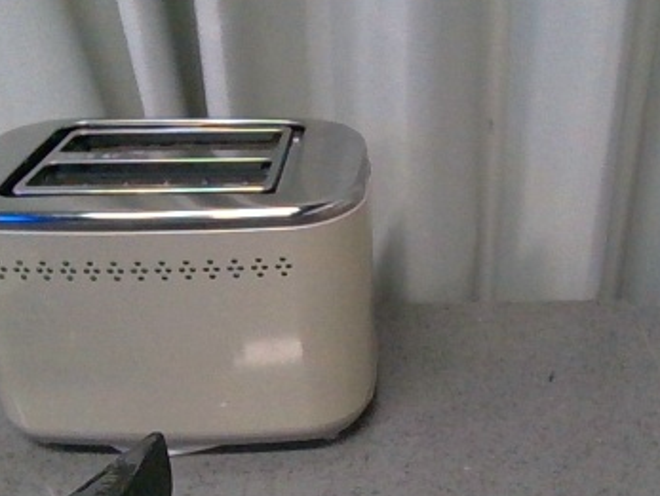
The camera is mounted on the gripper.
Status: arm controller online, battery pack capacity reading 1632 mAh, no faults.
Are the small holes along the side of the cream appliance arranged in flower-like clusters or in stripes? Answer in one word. Clusters
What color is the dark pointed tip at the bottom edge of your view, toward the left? Black
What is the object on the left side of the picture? A toaster
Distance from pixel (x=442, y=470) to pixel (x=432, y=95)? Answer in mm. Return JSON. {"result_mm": 289}
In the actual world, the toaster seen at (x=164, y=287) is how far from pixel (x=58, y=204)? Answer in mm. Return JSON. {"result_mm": 73}
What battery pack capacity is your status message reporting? 1632 mAh
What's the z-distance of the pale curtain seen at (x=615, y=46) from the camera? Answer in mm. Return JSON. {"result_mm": 542}
